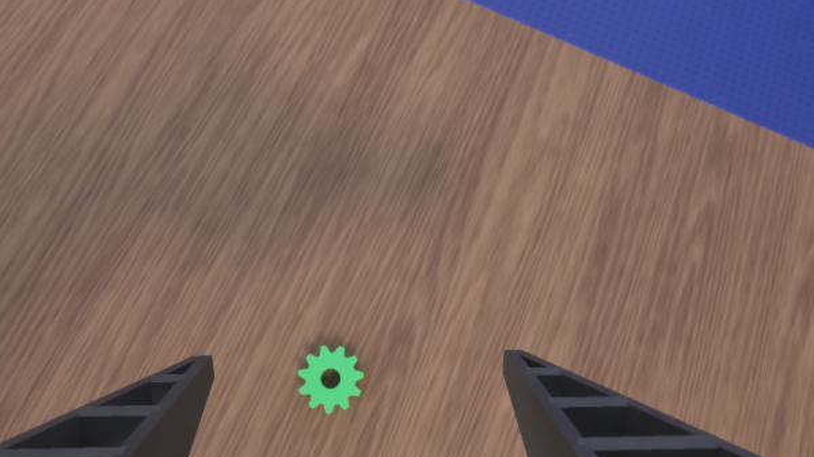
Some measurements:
### fingertips to the gear under 5.8 cm?
No.

### Along the approach vector, what's the offset from the TCP to the spot at pixel x=311, y=27? In centimetres, please. Digits only.
18.6

### Please state the horizontal and vertical adjustment that aligns the gripper's axis with the spot at pixel x=562, y=155. In centimetres, please.
10.1 right, 2.0 up

### Along the tool's pointing axis, how far past the tip is the spot at pixel x=562, y=155? In centimetres, please. Digits only.
15.5

### What move in the plane normal to the approach direction makes the tool tip face the spot at pixel x=311, y=27 head-on? In centimetres, please.
2.7 left, 8.2 up

